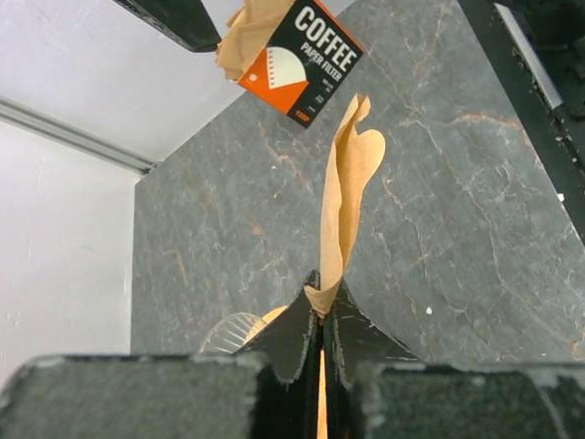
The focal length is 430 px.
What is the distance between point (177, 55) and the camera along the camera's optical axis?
74.3 centimetres

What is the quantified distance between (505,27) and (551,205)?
21.3 centimetres

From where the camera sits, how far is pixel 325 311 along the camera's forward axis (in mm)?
104

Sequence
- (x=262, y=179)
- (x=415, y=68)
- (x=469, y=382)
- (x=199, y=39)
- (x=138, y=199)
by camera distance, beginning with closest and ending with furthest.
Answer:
(x=469, y=382)
(x=199, y=39)
(x=415, y=68)
(x=262, y=179)
(x=138, y=199)

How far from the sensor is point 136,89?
2.603 ft

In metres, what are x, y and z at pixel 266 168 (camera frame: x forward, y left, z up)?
(0.657, 0.038, 0.076)

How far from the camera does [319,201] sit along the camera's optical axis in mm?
560

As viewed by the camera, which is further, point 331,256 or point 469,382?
point 331,256

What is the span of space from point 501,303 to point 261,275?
323 millimetres

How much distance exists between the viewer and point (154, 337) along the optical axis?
73.1cm

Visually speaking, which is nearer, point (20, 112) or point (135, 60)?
point (135, 60)

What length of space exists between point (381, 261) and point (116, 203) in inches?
24.46

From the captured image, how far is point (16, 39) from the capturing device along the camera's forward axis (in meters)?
0.684

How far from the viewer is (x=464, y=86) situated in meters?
0.462

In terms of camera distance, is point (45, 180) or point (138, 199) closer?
point (45, 180)

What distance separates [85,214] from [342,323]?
0.836 meters

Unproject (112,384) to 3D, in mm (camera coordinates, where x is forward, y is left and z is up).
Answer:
(33, 13, -12)

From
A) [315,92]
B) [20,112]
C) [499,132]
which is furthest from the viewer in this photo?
[20,112]

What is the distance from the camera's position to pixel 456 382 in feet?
0.102

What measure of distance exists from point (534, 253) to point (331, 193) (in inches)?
13.07

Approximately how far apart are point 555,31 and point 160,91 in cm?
64.9

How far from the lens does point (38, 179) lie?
792 millimetres

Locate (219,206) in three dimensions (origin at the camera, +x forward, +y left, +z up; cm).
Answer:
(71.0, 11.6, 2.1)
